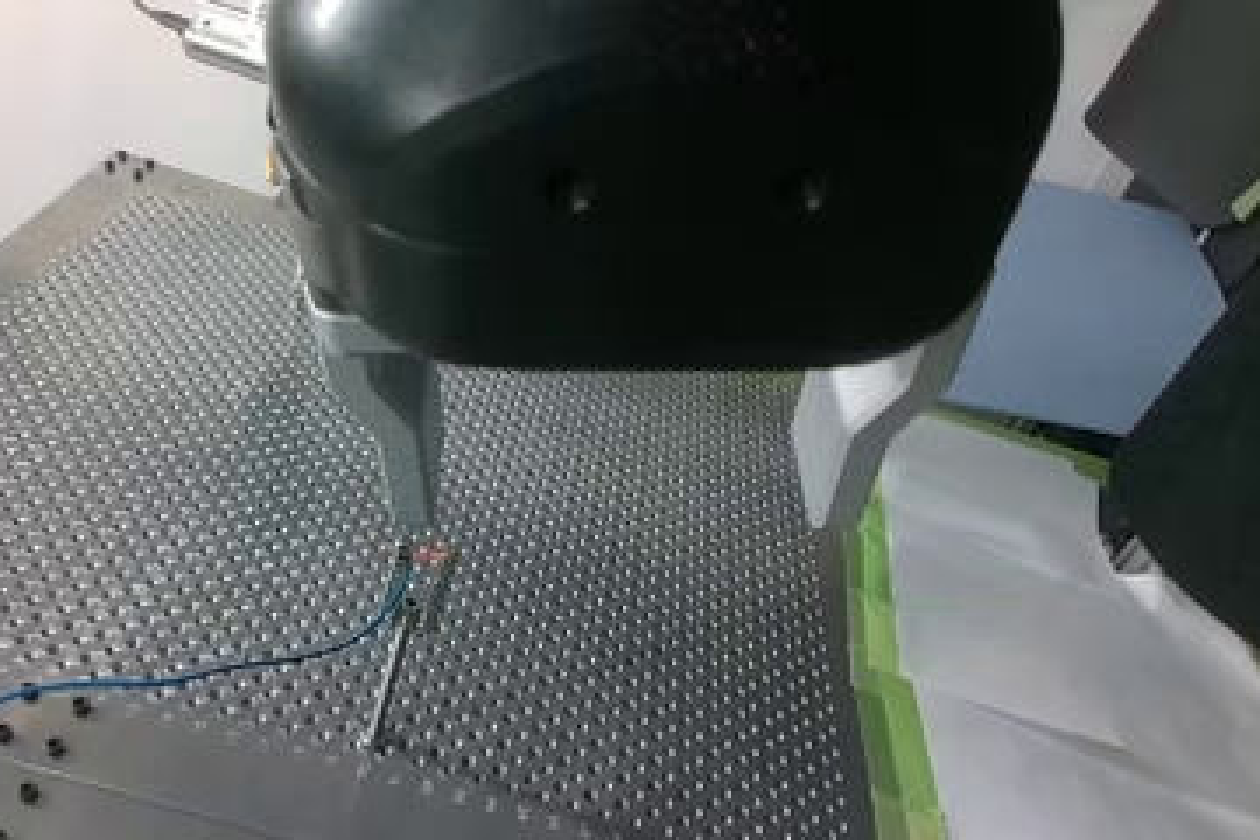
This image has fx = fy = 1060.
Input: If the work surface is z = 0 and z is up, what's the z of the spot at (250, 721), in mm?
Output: Relative to the work surface, the height of the spot at (250, 721) is 0mm.
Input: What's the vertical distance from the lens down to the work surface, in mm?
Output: The lens's height over the work surface is 553mm.
